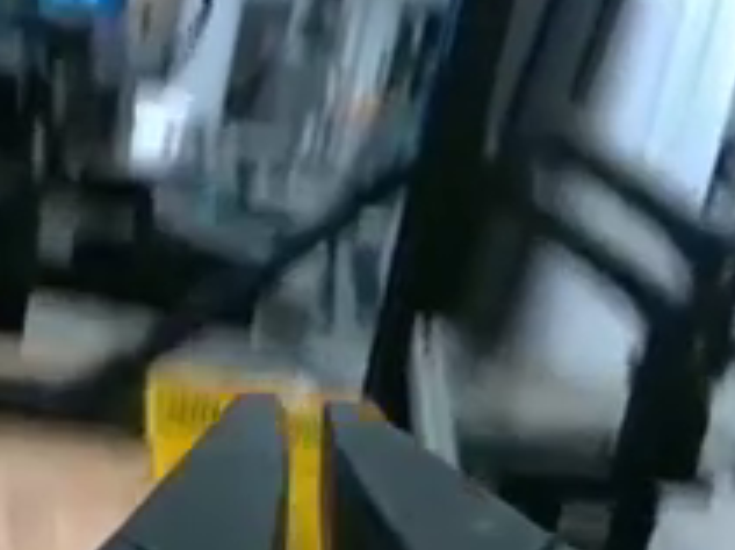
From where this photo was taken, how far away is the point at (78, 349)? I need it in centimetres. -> 87.0 cm
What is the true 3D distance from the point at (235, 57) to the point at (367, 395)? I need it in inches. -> 140.8 in
